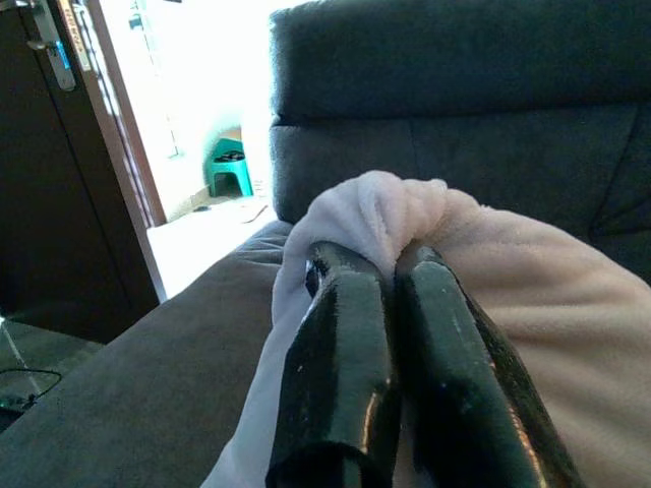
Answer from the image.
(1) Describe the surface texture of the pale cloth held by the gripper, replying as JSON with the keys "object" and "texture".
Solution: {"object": "pale cloth", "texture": "soft and fuzzy"}
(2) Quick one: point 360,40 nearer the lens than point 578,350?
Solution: No
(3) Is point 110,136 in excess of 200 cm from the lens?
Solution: No
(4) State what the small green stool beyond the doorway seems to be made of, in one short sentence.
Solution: The stool seems to be made of plastic.
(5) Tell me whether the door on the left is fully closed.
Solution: No, it's open.
